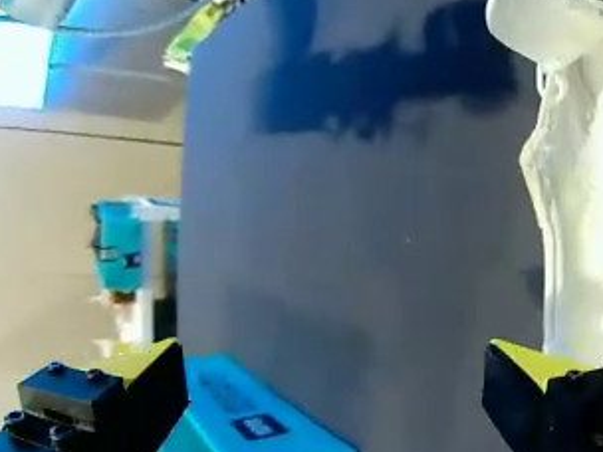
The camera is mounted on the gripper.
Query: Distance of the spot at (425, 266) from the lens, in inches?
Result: 14.0 in
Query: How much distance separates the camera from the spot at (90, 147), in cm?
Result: 203.4 cm
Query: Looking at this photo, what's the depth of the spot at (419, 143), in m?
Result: 0.363 m
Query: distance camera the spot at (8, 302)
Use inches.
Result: 78.4 in
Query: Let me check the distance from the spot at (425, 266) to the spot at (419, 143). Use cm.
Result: 11.1 cm
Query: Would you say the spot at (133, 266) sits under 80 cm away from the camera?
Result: No
